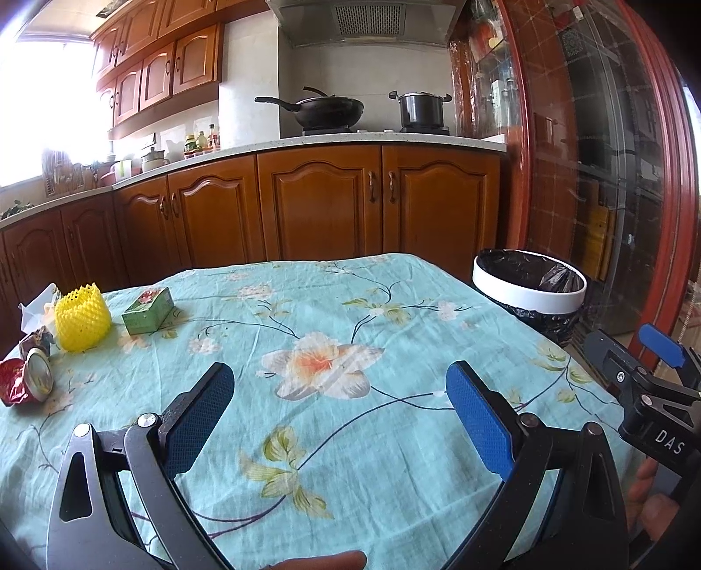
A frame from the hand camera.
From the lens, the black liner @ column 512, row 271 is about 0.413 m away.
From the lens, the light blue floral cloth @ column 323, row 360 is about 0.243 m away.
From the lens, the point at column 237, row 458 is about 0.144 m away.
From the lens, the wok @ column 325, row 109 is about 0.954 m away.
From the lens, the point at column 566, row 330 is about 0.266 m away.
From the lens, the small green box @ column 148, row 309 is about 0.282 m away.
